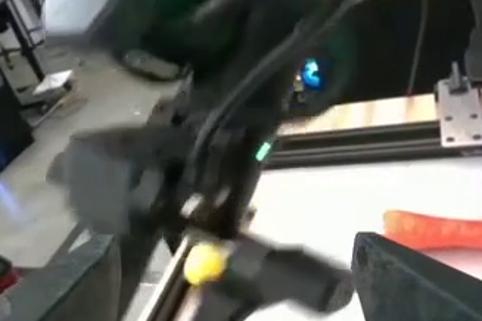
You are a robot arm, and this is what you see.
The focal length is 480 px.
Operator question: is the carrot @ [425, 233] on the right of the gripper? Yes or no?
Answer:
Yes
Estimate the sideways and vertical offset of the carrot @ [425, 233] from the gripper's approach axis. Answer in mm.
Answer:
right by 228, then down by 168
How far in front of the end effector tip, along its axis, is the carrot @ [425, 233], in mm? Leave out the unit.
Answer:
342
